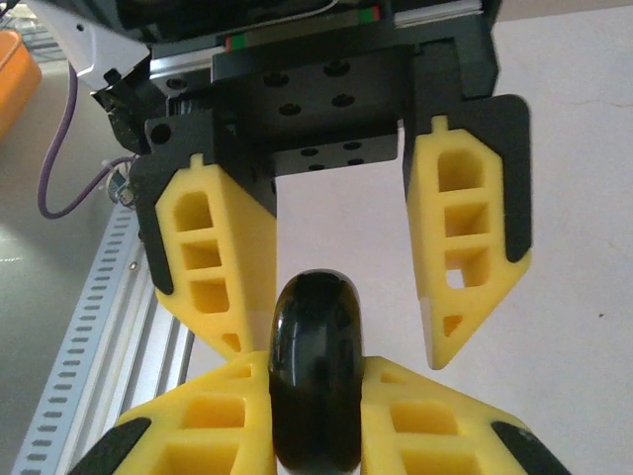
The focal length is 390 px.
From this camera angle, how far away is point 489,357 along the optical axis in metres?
0.305

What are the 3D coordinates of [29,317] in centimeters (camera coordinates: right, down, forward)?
(-29.4, 8.2, 39.6)

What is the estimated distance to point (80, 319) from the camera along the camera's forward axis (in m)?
0.383

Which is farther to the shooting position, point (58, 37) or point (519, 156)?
point (58, 37)

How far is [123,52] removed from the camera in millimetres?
317

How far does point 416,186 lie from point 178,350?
1.027 feet

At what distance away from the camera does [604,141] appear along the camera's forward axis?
1.313 feet

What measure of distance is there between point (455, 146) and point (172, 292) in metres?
0.084

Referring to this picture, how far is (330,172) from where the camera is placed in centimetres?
43.6

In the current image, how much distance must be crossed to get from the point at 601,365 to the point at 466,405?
29.9 cm

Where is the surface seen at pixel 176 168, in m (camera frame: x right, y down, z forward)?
(-0.037, -0.018, 0.103)

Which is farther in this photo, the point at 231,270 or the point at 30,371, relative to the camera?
the point at 30,371

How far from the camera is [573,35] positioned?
0.500m

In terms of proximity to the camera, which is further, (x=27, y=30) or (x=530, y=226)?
(x=27, y=30)

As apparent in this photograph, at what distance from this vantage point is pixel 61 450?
318mm

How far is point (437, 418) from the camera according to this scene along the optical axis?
2.74 inches

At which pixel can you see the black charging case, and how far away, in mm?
(316, 326), 71 mm

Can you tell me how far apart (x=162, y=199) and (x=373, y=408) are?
75mm
